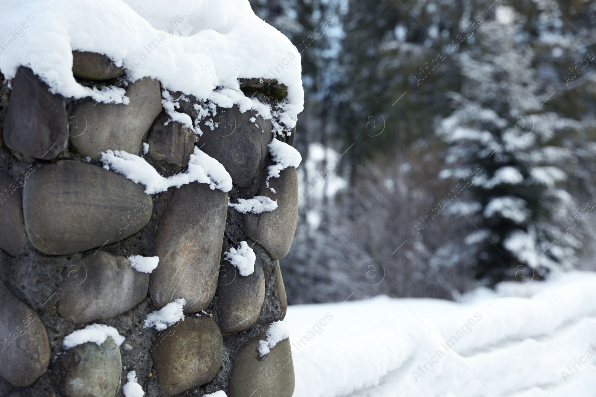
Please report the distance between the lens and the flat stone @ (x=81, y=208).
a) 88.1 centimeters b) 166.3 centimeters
a
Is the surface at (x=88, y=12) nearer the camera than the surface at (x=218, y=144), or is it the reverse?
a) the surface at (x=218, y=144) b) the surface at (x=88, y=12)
b
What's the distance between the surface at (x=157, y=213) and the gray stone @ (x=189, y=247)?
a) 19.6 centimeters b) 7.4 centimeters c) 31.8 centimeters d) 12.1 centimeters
b
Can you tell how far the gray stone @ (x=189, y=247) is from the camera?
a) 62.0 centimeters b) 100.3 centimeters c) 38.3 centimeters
b
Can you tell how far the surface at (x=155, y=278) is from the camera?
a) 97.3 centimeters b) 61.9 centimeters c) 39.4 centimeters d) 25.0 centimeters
a
